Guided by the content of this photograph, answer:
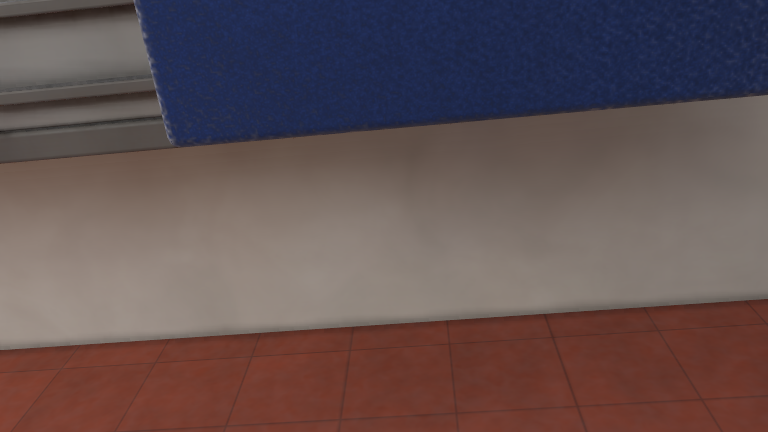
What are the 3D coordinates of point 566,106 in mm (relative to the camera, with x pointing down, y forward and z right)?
(-159, 920, 265)

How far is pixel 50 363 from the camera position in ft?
6.552

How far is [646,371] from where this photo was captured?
5.497 ft

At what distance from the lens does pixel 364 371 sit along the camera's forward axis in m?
1.798

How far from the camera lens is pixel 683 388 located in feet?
5.257

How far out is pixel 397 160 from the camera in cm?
178.3

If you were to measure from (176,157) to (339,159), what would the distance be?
465 millimetres

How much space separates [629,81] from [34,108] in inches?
41.07

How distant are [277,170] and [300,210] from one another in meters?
0.137

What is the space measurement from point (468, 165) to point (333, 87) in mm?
917

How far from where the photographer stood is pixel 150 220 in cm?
188.6

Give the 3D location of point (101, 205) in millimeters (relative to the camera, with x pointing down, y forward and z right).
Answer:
(-31, 1872, -834)

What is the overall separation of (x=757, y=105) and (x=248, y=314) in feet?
5.179

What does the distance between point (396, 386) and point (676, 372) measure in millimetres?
736

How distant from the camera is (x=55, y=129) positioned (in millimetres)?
1197

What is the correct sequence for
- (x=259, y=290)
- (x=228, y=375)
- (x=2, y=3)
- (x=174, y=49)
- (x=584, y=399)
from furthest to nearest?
(x=259, y=290), (x=228, y=375), (x=584, y=399), (x=2, y=3), (x=174, y=49)

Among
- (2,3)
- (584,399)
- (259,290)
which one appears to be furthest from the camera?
(259,290)

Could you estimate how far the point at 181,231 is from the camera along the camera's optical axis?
189.7 centimetres

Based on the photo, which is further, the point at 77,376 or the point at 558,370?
the point at 77,376

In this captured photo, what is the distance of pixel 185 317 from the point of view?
6.632ft

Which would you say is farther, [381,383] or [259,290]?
[259,290]

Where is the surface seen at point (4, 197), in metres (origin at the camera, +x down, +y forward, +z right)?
(-0.055, 1.872, -1.121)

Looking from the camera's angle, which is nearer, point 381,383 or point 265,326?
point 381,383
